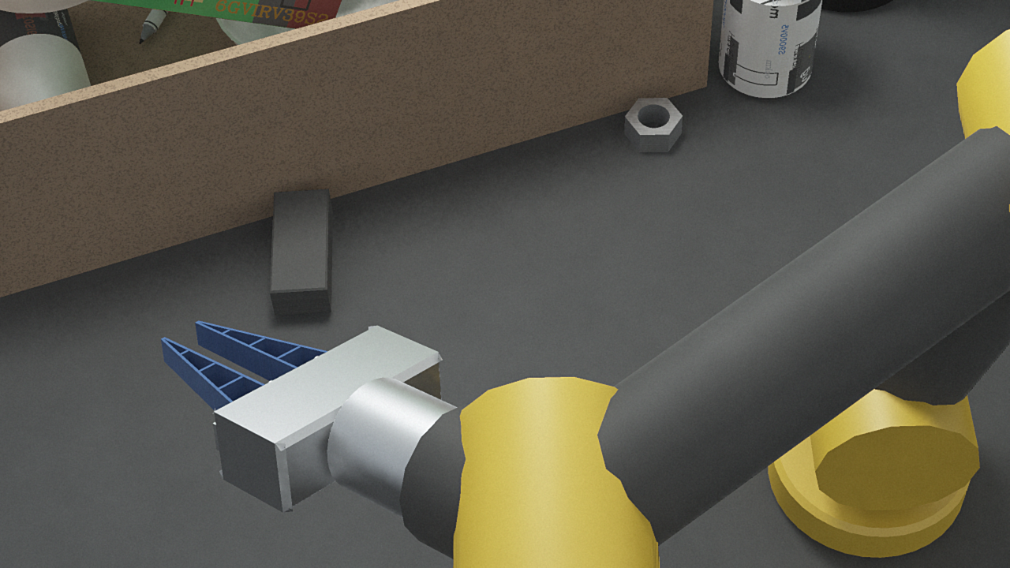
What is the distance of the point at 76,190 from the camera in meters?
1.232

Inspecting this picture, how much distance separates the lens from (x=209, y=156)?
4.112 ft

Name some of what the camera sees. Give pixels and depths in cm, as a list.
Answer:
- block (301,252): 126.5 cm

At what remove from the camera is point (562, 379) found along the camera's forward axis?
2.798ft

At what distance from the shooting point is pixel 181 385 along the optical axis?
123.3 centimetres

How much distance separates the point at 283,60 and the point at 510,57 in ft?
0.576

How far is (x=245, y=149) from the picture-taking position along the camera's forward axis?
1261 millimetres

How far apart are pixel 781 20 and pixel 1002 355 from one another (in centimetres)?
29.7

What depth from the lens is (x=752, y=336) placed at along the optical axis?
852mm

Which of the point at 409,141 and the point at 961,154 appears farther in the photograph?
the point at 409,141

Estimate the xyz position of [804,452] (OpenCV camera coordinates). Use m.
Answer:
(0.196, 0.110, 1.140)

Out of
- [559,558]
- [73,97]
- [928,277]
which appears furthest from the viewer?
[73,97]

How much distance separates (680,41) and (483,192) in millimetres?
191

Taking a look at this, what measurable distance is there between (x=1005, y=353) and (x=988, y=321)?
10.60 inches

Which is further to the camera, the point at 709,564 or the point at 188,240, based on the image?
the point at 188,240

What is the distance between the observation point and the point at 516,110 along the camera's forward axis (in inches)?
52.44

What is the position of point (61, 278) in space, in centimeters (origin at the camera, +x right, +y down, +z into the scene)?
(-32.9, -0.4, 129.5)

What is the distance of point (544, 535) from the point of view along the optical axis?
801 mm
